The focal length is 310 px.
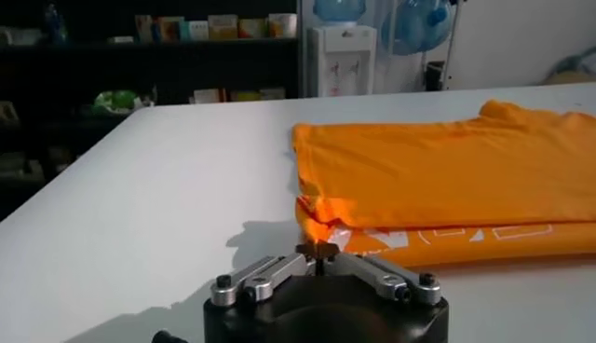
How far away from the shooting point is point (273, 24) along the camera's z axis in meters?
1.545

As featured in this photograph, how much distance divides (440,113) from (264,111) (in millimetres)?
329

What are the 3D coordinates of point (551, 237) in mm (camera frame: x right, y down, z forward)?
(203, 48, 243)

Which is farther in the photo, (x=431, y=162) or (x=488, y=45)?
(x=488, y=45)

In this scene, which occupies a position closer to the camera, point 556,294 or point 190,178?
point 556,294

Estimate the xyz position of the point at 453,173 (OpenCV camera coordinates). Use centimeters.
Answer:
(18.2, -0.3, 35.8)

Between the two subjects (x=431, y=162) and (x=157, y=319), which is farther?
(x=431, y=162)

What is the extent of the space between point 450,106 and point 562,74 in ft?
6.900

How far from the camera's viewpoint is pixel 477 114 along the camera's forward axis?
55.1 cm

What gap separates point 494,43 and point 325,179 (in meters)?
2.150

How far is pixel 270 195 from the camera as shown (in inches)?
13.01

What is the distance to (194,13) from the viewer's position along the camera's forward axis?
1.622 m

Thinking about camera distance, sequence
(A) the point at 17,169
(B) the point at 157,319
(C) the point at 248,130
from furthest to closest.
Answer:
(A) the point at 17,169 > (C) the point at 248,130 > (B) the point at 157,319

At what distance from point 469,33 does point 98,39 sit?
7.038 ft

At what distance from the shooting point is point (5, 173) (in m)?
1.789

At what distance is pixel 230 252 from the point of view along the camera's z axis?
255mm

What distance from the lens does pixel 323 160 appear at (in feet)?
1.264

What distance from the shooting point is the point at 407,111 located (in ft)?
1.872

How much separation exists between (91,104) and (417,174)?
6.454 feet

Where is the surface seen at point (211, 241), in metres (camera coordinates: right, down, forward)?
(-0.075, 0.057, 0.267)

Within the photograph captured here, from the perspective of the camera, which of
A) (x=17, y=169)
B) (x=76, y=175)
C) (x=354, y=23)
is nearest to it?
(x=76, y=175)

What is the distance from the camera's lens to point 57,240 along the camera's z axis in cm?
27.1

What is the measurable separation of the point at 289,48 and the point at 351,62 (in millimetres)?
414
